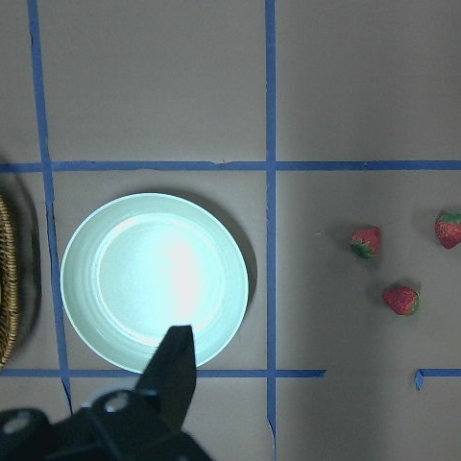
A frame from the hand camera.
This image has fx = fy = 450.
### From the tips of the fingers, how far forward along the approach axis is the plate at 150,263?
About 0.316 metres.

### From the tips of the fingers, how far forward along the approach axis is the strawberry at 451,226?
About 0.303 metres.

### Left or right: where is the strawberry at 451,226 relative to the jaws?
Right.

